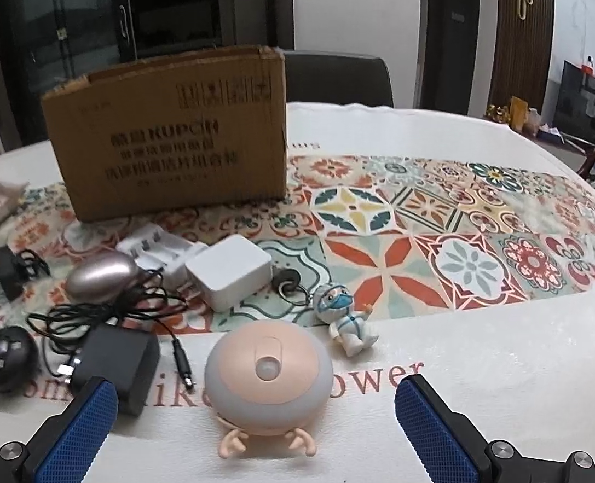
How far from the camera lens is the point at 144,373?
165mm

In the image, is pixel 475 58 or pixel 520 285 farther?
pixel 475 58

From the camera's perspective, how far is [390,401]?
179mm

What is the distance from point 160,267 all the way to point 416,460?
0.745 feet

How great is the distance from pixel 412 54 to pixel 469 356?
158.7cm

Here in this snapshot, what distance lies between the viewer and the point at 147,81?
0.24 meters

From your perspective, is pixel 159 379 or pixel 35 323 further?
pixel 35 323

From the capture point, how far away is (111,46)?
123.0cm

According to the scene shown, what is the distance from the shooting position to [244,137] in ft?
0.98

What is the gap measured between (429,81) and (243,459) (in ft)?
12.81

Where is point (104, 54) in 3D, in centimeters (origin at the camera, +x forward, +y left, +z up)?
(124.3, 87.1, 93.7)

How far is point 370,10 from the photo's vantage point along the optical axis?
122.6 centimetres

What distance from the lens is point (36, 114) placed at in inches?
51.83

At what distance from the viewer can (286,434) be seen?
148 millimetres

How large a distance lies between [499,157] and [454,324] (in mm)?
460

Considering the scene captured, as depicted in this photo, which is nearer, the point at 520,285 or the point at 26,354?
the point at 26,354

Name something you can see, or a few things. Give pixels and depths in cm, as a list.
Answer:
- black round gadget [7,358]: 15.1 cm
- pink round toy [269,378]: 15.4 cm
- small figurine [343,315]: 20.8 cm
- white charger cube [228,270]: 23.1 cm
- open cardboard box [168,135]: 27.9 cm

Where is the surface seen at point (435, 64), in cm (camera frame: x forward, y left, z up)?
(304.4, -151.7, 190.9)
